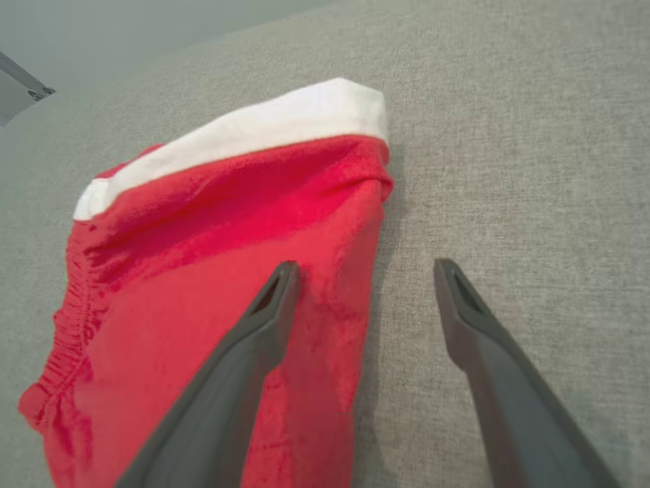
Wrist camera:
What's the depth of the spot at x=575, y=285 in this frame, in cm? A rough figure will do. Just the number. 11
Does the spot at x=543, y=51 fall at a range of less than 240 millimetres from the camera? Yes.
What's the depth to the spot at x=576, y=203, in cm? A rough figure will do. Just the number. 12
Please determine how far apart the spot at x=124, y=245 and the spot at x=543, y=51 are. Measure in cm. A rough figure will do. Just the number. 22
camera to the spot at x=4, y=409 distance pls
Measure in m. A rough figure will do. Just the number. 0.21
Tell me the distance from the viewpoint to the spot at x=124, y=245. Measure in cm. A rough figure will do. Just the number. 15
